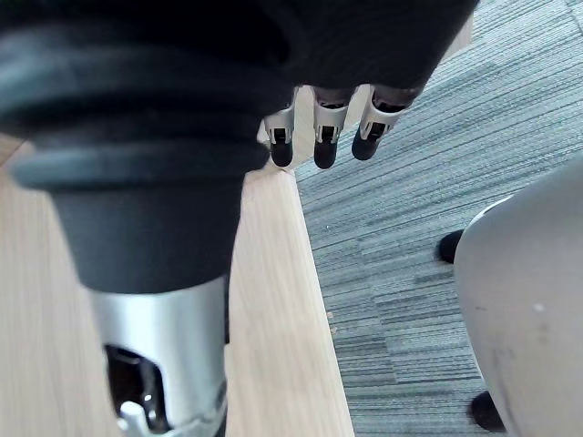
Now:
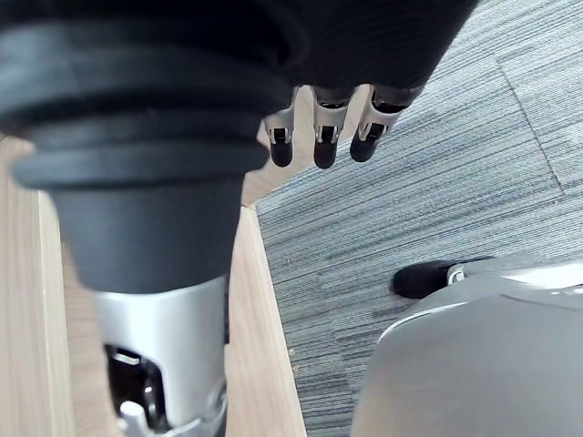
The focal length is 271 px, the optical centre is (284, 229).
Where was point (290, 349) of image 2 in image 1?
[328, 311]
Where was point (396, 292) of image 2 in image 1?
[441, 258]
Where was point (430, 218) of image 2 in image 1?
[483, 180]
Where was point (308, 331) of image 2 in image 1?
[346, 296]
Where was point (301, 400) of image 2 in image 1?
[340, 359]
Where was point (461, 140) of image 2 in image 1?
[522, 94]
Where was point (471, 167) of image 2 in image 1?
[533, 124]
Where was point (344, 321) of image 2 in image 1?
[384, 287]
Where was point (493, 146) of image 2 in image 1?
[559, 99]
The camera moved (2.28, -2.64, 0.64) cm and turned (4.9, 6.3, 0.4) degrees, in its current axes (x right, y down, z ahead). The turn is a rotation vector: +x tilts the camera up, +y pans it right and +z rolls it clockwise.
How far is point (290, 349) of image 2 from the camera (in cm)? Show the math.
Same point in image 1: (328, 311)
Lens distortion: small
Without the rotation = (328, 311) rotated by (-4.9, -6.3, -0.4) degrees = (299, 336)
Parallax in y = 336 - 349 = -13 px
Pixels from centre = 336 - 229 = 107 px
Depth = (focal length * move down - pixels from centre * move ahead) / parallax = (271 * (-2.64) - 107 * 0.64) / (-13) = (-715.44 - 68.48) / (-13) = -783.92 / (-13) = 60.3 cm
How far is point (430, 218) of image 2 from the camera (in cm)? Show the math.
Same point in image 1: (483, 180)
Lens distortion: small
Without the rotation = (483, 180) rotated by (-4.9, -6.3, -0.4) degrees = (438, 205)
Parallax in y = 205 - 218 = -13 px
Pixels from centre = 205 - 229 = -24 px
Depth = (focal length * move down - pixels from centre * move ahead) / parallax = (271 * (-2.64) - (-24) * 0.64) / (-13) = (-715.44 - (-15.36)) / (-13) = -700.08 / (-13) = 53.9 cm
